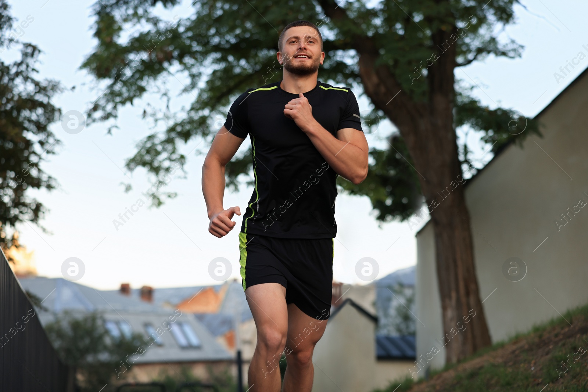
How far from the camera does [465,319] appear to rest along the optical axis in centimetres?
883

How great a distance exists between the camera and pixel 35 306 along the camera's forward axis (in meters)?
10.0

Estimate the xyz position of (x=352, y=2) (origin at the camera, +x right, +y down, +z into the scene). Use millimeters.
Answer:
(986, -3284, 9773)

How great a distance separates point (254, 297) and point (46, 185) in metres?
8.41

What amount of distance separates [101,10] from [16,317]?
7719 millimetres

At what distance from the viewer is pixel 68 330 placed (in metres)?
31.9

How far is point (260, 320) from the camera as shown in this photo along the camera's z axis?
110 inches

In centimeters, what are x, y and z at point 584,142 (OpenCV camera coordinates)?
(409, -75, 812)

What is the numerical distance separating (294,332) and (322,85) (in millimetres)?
1384

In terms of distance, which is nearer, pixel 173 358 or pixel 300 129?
pixel 300 129

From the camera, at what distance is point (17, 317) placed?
14.6 ft

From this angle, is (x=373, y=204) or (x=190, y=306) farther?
(x=190, y=306)

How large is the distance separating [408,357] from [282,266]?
16484 millimetres

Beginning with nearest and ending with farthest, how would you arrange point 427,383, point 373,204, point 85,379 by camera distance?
point 427,383 → point 373,204 → point 85,379

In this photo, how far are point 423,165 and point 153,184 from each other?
5394mm

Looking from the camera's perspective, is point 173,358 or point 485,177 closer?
point 485,177

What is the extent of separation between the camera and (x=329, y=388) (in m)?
15.8

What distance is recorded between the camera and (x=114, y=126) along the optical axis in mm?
10164

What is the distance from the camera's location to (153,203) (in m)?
11.5

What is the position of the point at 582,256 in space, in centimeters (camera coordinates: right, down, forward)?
(406, 85, 812)

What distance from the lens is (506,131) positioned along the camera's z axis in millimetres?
8648

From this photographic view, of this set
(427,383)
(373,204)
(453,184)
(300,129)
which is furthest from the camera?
(373,204)

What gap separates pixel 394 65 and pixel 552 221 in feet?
11.3
